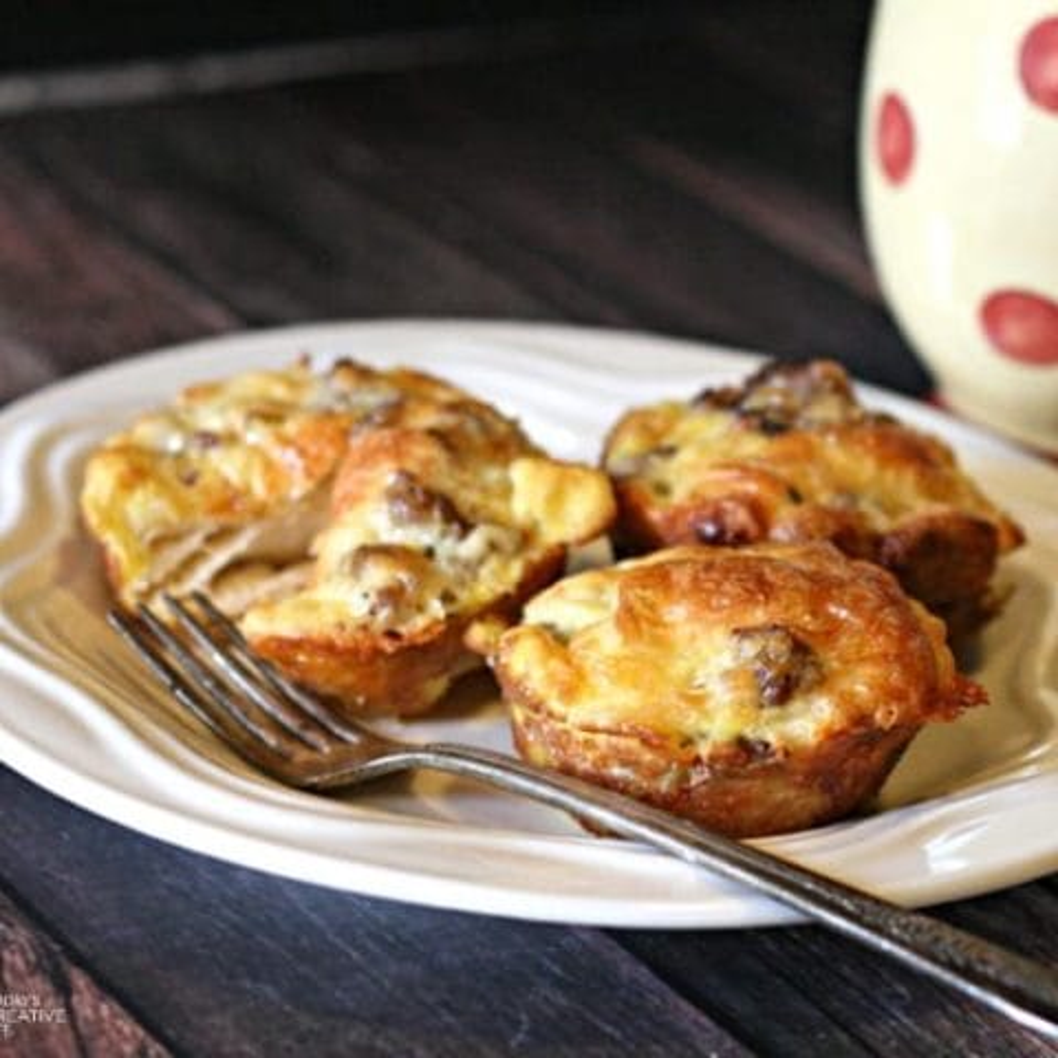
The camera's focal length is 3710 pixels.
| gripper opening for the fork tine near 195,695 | 0.3 centimeters |
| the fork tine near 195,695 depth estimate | 50.7 centimeters |
